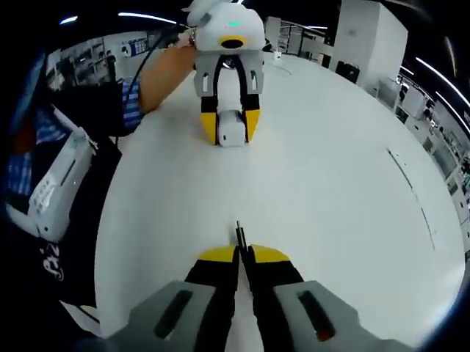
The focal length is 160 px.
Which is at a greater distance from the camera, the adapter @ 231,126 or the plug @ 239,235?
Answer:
The adapter.
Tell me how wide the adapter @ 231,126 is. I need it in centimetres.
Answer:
4 centimetres.
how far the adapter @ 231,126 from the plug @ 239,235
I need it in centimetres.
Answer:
14 centimetres.
